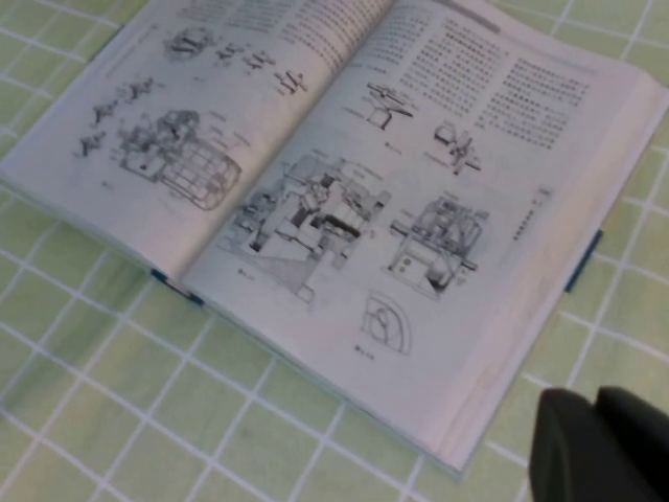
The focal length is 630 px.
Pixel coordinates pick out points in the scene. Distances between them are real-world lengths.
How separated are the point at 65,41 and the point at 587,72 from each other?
0.40 metres

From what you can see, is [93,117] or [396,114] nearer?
[396,114]

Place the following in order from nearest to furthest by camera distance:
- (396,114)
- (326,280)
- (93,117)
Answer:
(326,280), (396,114), (93,117)

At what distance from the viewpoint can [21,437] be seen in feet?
1.21

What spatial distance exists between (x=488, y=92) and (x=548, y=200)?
0.275 feet

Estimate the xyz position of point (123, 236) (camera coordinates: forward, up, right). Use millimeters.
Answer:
(386, 17, -126)

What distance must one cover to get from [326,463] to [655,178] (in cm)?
24.4

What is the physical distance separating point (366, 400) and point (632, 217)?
181 millimetres

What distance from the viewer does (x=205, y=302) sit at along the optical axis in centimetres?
38.5

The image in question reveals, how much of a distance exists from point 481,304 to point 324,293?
85 mm

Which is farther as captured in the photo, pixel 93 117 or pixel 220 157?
pixel 93 117

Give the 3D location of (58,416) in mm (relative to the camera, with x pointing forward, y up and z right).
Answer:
(371, -88, -159)

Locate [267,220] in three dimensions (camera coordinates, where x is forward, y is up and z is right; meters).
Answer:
(0.370, 0.026, -0.038)

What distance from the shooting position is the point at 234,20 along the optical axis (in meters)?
0.46

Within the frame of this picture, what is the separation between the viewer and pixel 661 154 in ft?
1.22

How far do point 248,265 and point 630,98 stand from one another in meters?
0.25

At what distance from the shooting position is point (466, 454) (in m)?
0.31

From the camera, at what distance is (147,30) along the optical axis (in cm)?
48.6

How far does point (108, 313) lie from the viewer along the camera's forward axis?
1.293ft

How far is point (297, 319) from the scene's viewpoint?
0.35m

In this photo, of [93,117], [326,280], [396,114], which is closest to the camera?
[326,280]

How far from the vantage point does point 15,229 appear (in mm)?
439
